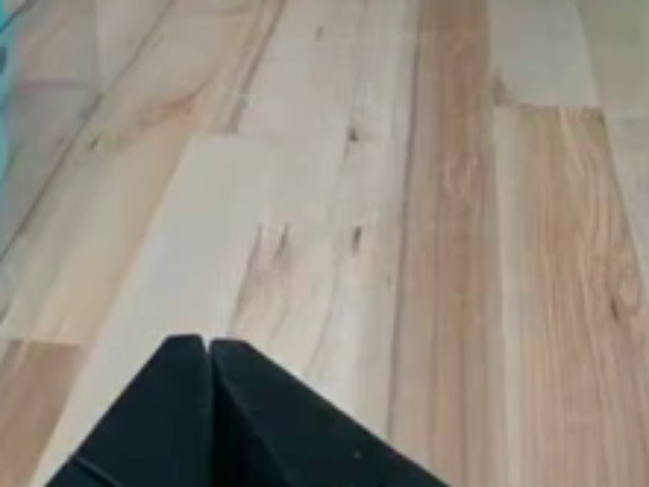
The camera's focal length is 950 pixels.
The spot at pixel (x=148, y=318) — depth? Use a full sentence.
The distance between the lens and the spot at pixel (x=148, y=318) is 33.1 cm.

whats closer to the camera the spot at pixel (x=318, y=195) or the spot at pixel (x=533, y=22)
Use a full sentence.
Measured from the camera, the closer of the spot at pixel (x=318, y=195) and the spot at pixel (x=533, y=22) is the spot at pixel (x=318, y=195).

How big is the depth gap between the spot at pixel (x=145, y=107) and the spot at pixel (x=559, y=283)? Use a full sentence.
Subtracting the depth of the spot at pixel (x=559, y=283) from that of the spot at pixel (x=145, y=107) gives 12.3 cm.

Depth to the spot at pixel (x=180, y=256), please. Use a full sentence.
In this image, the depth of the spot at pixel (x=180, y=256) is roughly 36.1 cm.

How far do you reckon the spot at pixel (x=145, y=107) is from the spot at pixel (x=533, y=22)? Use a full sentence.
The distance separating the spot at pixel (x=145, y=107) and the spot at pixel (x=533, y=22) is roughly 20.6 cm.

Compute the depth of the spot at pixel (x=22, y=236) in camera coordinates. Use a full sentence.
The camera is separated from the spot at pixel (x=22, y=236) by 37.5 cm.

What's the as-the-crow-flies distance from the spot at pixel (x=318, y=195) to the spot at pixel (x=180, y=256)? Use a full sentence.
Between the spot at pixel (x=318, y=195) and the spot at pixel (x=180, y=256), the distance is 6.5 cm.

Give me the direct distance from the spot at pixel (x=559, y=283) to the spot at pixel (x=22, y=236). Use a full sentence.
The distance from the spot at pixel (x=559, y=283) to the spot at pixel (x=22, y=236) is 20.3 cm.

